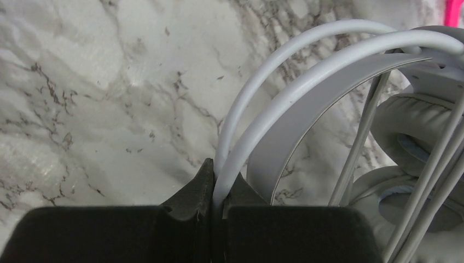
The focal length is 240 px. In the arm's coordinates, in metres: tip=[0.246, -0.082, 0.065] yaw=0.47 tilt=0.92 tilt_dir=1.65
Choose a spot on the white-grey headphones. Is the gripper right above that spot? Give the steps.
White-grey headphones: pixel (415, 124)
Going straight down, the gripper lands at: (222, 164)
Error right in the image ≈ 0.107 m
Error up in the image ≈ 0.024 m
Image right, in the arm's axes = (cos(yaw), sin(yaw)) = (cos(0.47), sin(0.47)) = (0.892, 0.453)
Image up, in the arm's axes = (-sin(yaw), cos(yaw)) = (-0.453, 0.892)
Move = error right × image right + error up × image up = 0.107 × (0.892, 0.453) + 0.024 × (-0.453, 0.892) = (0.085, 0.070) m
New position = tip + move = (0.246, -0.082) + (0.085, 0.070) = (0.331, -0.012) m
Length of the move = √(0.085² + 0.070²) = 0.110 m
Lined up (within 0.02 m)? 0.110 ≥ 0.02, so no
